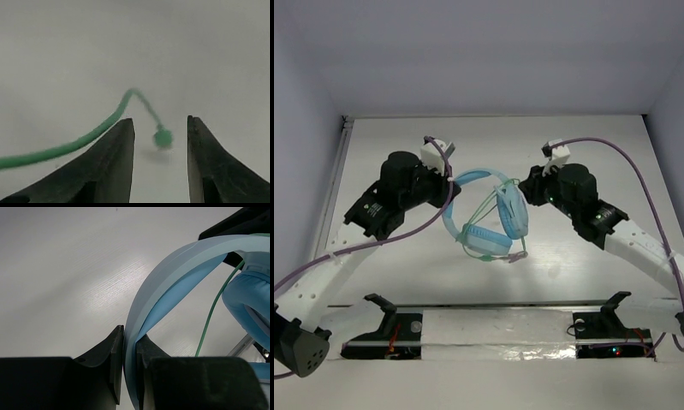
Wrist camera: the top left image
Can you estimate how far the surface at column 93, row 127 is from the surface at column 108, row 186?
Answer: 0.299 m or so.
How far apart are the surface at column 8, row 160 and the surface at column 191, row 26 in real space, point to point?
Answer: Approximately 0.231 m.
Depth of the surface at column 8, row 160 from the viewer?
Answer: Its depth is about 0.414 m.
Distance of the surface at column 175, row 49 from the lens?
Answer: Somewhere near 0.388 m.
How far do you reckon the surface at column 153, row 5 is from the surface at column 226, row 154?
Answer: Close to 0.326 m.
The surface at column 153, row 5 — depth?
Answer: I'd estimate 0.410 m.
